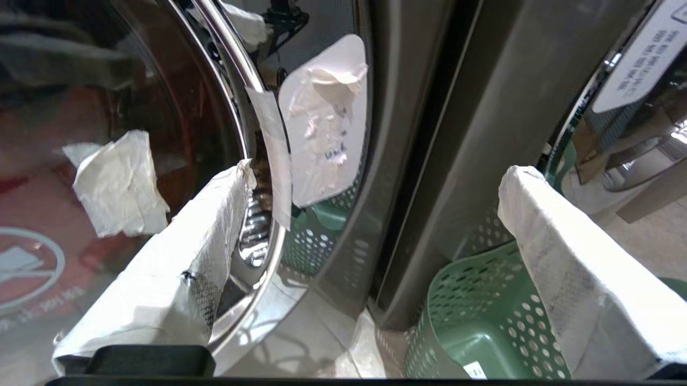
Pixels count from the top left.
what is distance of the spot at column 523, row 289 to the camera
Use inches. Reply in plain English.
The distance between the lens and the spot at column 523, row 289 is 22.5 in.

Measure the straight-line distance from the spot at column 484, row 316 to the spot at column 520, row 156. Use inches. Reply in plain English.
Straight-line distance, the spot at column 484, row 316 to the spot at column 520, row 156: 17.6 in.

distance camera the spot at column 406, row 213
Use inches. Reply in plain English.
The camera sees the spot at column 406, row 213 at a depth of 14.9 in.

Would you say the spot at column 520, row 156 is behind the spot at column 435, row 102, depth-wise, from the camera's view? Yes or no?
yes

